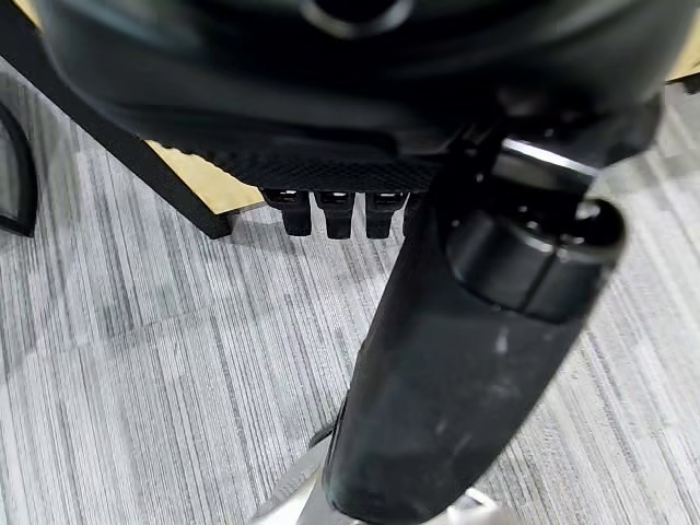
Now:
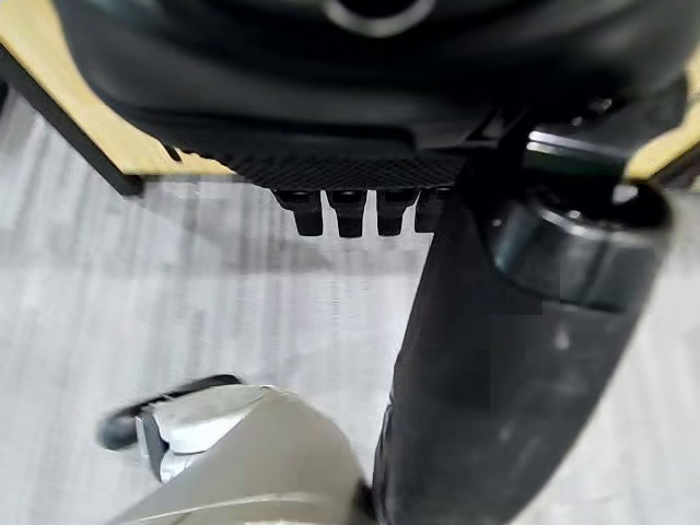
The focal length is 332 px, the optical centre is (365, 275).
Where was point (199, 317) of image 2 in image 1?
[337, 334]
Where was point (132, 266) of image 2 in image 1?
[254, 306]
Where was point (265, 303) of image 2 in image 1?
hidden
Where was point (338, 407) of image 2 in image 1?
hidden
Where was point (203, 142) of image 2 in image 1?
on the gripper
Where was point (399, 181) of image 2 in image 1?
on the gripper
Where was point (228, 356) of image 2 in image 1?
hidden
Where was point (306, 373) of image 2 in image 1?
hidden
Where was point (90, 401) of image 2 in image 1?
[274, 442]
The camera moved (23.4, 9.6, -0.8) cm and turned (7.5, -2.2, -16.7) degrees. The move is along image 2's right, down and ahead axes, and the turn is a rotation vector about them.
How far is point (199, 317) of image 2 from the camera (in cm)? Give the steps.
Same point in image 1: (337, 334)
Lens distortion: small
With the camera's turn undone = (337, 334) rotated by (-7.5, 2.2, 16.7) degrees = (326, 370)
Shift in x = 326 - 199 = 127 px
Pixels from centre = 326 - 365 = -39 px
Depth = (focal length * move right - pixels from centre * move ahead) / shift = (332 * 23.4 - (-39) * (-0.8)) / 127 = (7768.8 - 31.2) / 127 = 7737.6 / 127 = 60.9 cm
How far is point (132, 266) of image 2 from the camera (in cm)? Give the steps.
Same point in image 1: (254, 306)
Lens distortion: small
With the camera's turn undone = (254, 306) rotated by (-7.5, 2.2, 16.7) degrees = (256, 318)
Shift in x = 256 - 132 = 124 px
Pixels from centre = 256 - 365 = -109 px
Depth = (focal length * move right - pixels from centre * move ahead) / shift = (332 * 23.4 - (-109) * (-0.8)) / 124 = (7768.8 - 87.2) / 124 = 7681.6 / 124 = 61.9 cm
